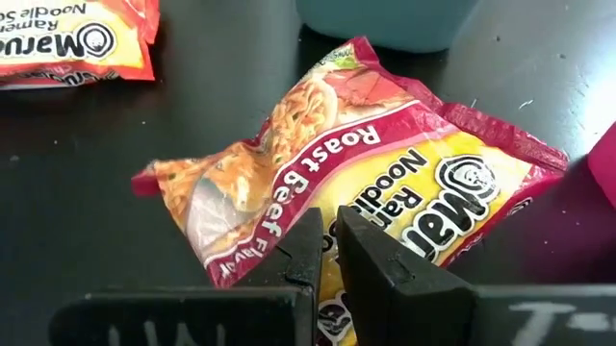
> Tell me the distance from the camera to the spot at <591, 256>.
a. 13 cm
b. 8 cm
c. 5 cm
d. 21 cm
a
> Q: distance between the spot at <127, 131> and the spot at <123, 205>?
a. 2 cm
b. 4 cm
b
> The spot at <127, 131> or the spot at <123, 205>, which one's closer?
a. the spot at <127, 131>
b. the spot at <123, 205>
b
